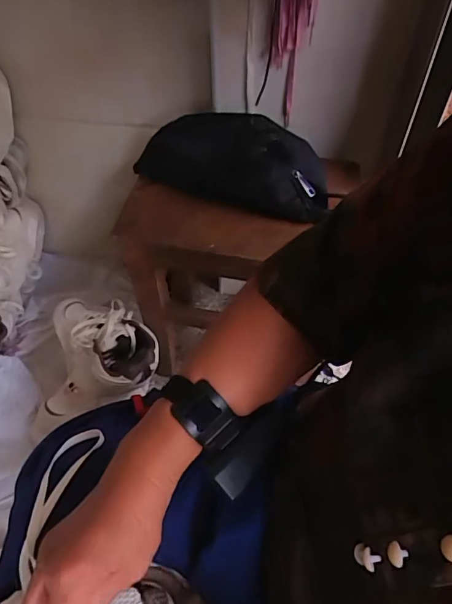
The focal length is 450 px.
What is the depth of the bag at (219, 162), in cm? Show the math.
Edges: (142, 152), (328, 202)
Real size ≈ 27.6 cm
Apparent size = √((328 - 142)² + (202 - 152)²) = 193 px
Distance = focal length × real size / apparent size = 450 × 27.6 / 193 = 64.4 cm
